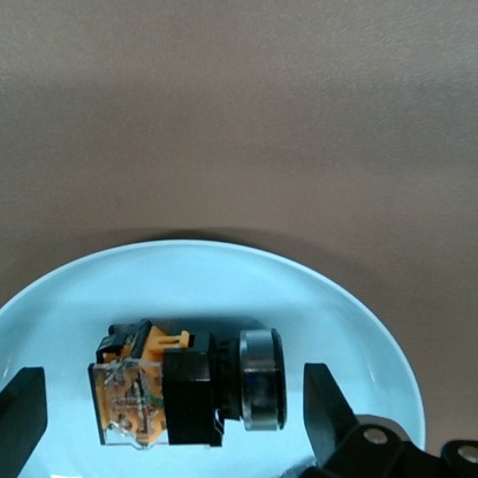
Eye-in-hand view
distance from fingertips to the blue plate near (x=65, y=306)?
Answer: That's about 5.0cm.
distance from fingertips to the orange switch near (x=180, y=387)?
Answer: That's about 1.6cm.
